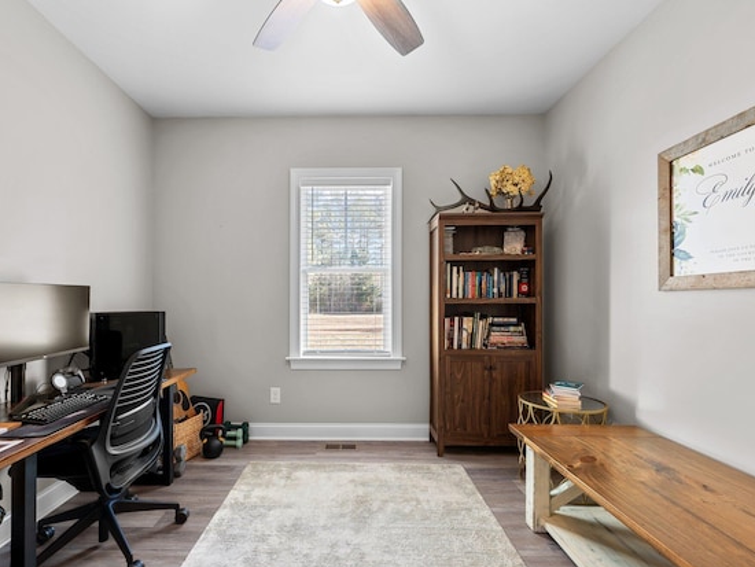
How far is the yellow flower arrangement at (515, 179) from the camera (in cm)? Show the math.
Endpoints: (489, 181), (535, 181)
Physical size ≈ 34.1 cm
Size in the image = 535 − 489 = 46 px
Focal length ≈ 430 px
Depth = focal length × physical size ÷ size in the image = 430 × 34.1 ÷ 46 = 318.8 cm
